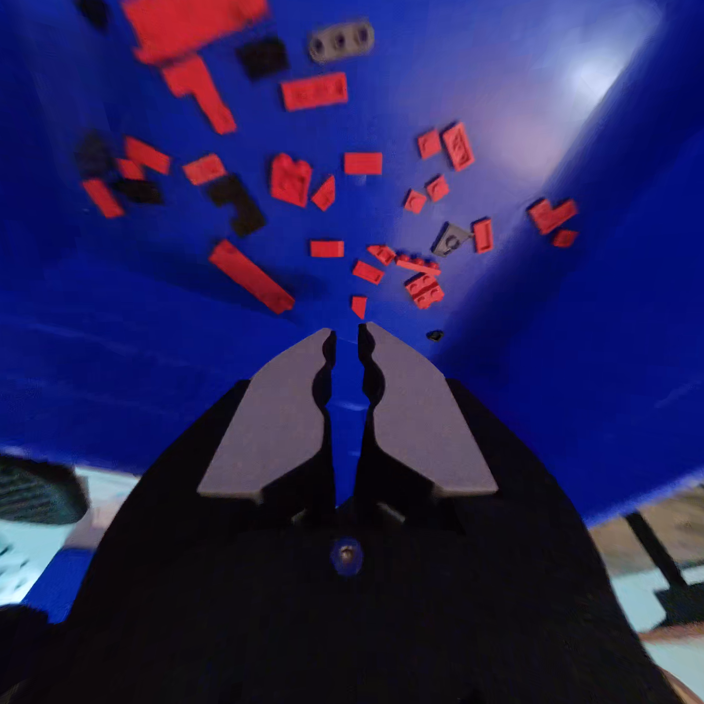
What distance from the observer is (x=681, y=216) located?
12.3cm

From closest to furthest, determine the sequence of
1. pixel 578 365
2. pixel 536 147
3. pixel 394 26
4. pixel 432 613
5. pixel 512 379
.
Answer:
1. pixel 432 613
2. pixel 394 26
3. pixel 536 147
4. pixel 578 365
5. pixel 512 379

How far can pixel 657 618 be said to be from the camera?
3115 millimetres

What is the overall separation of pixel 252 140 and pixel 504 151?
0.11m

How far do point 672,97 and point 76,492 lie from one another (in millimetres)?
569

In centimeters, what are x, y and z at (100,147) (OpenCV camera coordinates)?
(-11.0, -9.0, 13.0)

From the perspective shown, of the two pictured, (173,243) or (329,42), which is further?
(173,243)

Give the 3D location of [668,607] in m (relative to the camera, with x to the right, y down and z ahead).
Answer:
(1.152, 0.931, 1.075)

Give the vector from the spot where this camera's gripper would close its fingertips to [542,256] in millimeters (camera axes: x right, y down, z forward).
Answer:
(103, -41, 14)

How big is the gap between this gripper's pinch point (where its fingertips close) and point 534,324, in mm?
119

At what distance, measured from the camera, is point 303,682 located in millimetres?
38

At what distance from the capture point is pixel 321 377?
0.10 meters

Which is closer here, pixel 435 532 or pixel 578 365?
pixel 435 532

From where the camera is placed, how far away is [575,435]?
0.469 ft

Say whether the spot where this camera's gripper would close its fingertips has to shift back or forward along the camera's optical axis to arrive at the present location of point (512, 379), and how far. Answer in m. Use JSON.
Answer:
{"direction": "forward", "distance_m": 0.043}

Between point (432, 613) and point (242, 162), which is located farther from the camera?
point (242, 162)

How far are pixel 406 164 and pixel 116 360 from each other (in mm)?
159

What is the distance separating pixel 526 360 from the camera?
0.593 feet

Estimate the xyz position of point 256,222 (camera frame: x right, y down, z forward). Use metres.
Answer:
(-0.047, -0.064, 0.146)

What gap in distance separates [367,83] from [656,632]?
1794 millimetres

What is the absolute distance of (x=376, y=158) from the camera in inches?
5.04

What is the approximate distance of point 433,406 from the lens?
0.08 m

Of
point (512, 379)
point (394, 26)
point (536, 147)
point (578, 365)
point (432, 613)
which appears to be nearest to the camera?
point (432, 613)

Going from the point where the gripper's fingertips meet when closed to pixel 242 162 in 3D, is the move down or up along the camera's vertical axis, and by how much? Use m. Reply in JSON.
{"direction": "up", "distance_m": 0.075}

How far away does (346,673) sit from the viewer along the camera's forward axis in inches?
1.51
